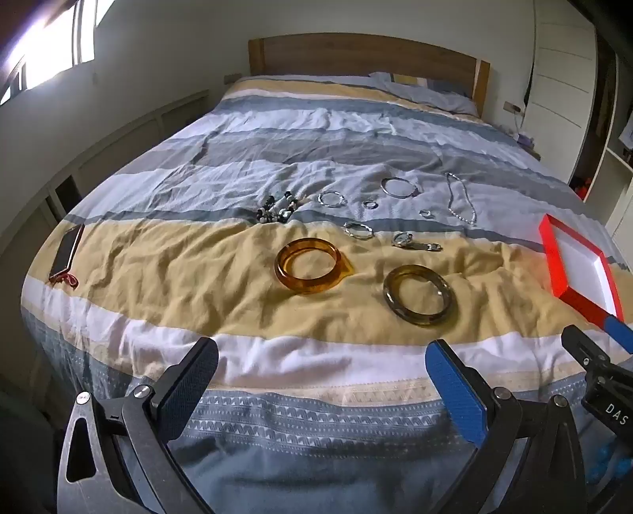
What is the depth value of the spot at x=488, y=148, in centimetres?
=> 66.8 centimetres
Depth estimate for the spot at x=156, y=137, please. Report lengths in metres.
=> 1.190 metres
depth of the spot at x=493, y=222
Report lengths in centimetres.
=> 34.7 centimetres
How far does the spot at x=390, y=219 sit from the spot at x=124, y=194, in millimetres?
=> 569 millimetres
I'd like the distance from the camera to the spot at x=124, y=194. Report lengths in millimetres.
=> 406 millimetres
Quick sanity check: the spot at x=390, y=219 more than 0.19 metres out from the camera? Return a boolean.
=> true
